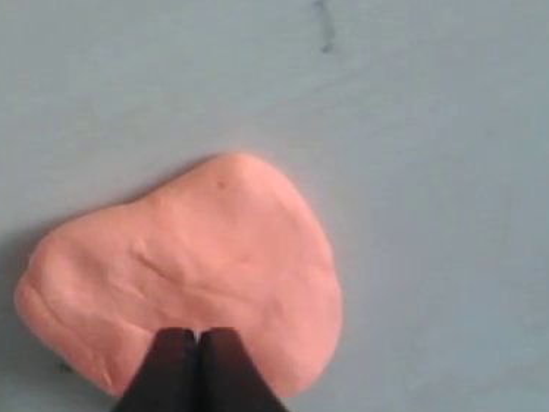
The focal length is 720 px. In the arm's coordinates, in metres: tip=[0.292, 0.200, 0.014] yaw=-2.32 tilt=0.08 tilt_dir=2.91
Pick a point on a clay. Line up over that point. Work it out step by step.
Clay: pixel (225, 247)
Where the gripper would land: (193, 297)
Gap right in the picture ≈ 0.006 m
Gap up in the picture ≈ 0.010 m
Picture right, in the arm's axes = (cos(yaw), sin(yaw)) = (cos(-2.32), sin(-2.32)) = (-0.681, -0.732)
Picture up, in the arm's axes = (-sin(yaw), cos(yaw)) = (0.732, -0.681)
Move = gap right × picture right + gap up × picture up = 0.006 × (-0.681, -0.732) + 0.010 × (0.732, -0.681) = (0.003, -0.011) m
Goal = tip + move = (0.292, 0.200) + (0.003, -0.011) = (0.295, 0.189) m
Distance to move = √(0.003² + (-0.011)²) = 0.011 m
Lined up before the move (within 0.02 m)? 0.011 < 0.02, so yes
